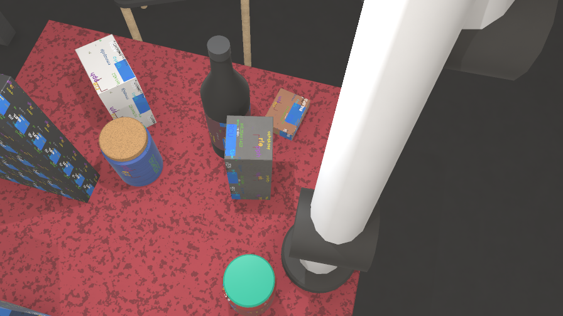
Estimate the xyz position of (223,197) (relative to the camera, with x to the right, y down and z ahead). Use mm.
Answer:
(-105, 72, 836)

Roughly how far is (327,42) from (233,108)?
1.336 m

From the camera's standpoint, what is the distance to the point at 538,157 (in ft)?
5.795

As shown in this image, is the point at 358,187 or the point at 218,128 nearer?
the point at 358,187

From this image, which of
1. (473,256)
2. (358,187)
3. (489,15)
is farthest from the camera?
(473,256)

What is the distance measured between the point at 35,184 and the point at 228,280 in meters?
0.405

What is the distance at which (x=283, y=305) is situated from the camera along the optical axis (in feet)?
2.516

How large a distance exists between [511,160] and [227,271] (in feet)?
4.814

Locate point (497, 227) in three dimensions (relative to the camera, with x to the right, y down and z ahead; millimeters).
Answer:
(773, 249, 1649)

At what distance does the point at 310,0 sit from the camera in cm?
202.3

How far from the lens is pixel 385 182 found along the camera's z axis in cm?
48.7

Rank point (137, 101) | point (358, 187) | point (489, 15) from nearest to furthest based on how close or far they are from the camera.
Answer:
point (489, 15) < point (358, 187) < point (137, 101)

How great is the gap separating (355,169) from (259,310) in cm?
32.3

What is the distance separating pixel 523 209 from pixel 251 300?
1.395 metres

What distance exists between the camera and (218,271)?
2.572ft

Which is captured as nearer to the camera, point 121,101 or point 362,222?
point 362,222

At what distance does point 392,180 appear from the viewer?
170.4cm

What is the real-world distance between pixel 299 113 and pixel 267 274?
34.5cm

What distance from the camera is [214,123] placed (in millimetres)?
739

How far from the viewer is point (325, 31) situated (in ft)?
6.428

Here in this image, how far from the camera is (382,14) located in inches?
12.53

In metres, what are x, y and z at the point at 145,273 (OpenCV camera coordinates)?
(-0.230, 0.196, 0.778)

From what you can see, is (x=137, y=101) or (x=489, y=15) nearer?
(x=489, y=15)
